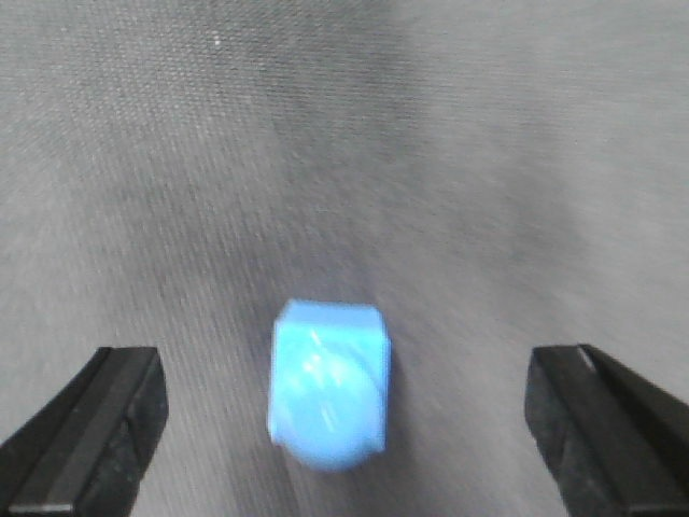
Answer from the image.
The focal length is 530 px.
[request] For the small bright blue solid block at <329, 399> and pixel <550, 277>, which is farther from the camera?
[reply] pixel <550, 277>
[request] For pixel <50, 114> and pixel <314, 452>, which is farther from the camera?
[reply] pixel <50, 114>
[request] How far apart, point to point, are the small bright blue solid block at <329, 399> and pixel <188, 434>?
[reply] approximately 3 inches
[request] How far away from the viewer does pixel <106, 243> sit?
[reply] approximately 7 inches
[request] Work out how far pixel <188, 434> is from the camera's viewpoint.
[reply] approximately 8 inches
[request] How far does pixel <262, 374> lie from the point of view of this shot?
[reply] approximately 8 inches
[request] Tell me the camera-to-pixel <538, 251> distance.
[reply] approximately 8 inches
